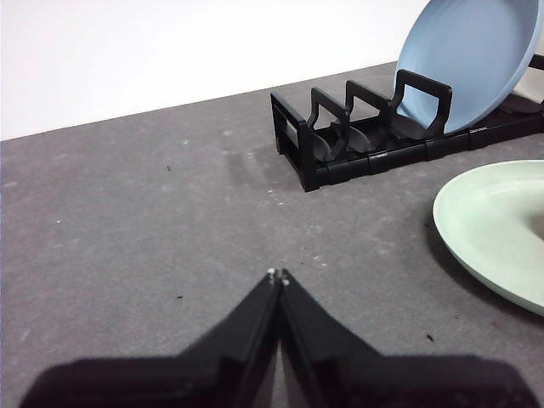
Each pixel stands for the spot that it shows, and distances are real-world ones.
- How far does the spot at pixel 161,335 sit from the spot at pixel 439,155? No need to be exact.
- Close to 35 centimeters.
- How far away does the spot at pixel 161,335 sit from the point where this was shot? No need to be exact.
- Maybe 27 centimeters.
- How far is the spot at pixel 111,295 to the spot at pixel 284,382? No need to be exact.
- Roughly 16 centimeters in a straight line.
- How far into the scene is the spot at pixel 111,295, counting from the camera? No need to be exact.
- Estimated at 31 centimeters.
